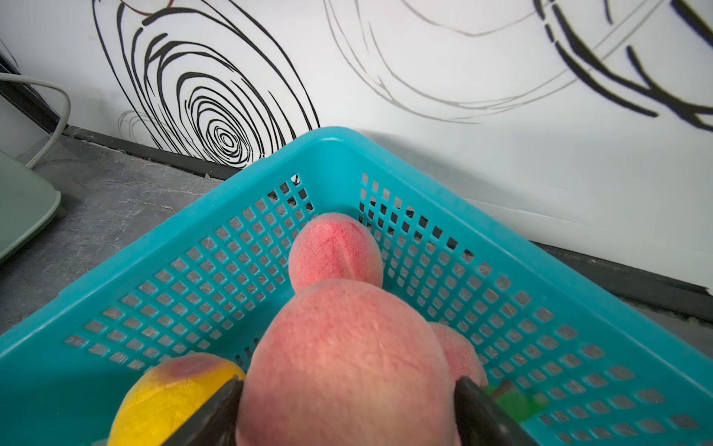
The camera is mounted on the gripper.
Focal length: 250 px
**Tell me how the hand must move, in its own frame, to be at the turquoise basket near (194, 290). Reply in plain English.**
Move the gripper 11 centimetres to the left, 3 centimetres down and 7 centimetres forward.

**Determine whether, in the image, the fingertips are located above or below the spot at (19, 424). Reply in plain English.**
In the image, the fingertips are above the spot at (19, 424).

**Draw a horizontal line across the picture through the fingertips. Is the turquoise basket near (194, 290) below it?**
No.

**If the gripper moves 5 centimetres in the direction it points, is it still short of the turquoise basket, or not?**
Yes.

